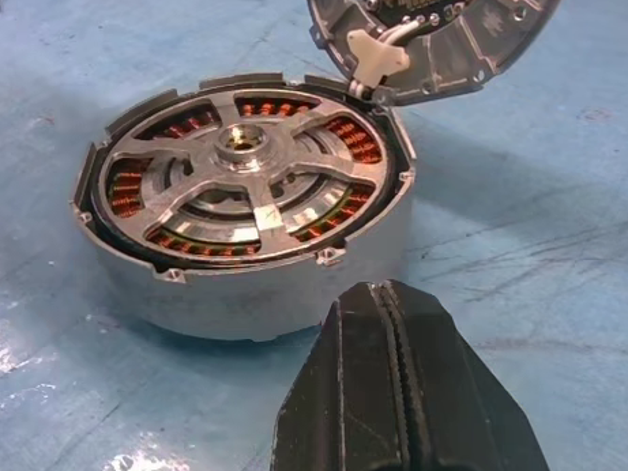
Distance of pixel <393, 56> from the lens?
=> around 16.0 centimetres
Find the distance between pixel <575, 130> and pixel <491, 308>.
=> around 9.9 centimetres
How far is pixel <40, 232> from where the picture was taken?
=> around 18.6 centimetres
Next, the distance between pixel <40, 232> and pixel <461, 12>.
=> around 15.4 centimetres
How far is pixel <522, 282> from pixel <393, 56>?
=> around 7.7 centimetres
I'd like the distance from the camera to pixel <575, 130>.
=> around 20.8 centimetres
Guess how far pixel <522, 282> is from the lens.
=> around 15.6 centimetres
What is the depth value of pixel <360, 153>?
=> around 16.0 centimetres
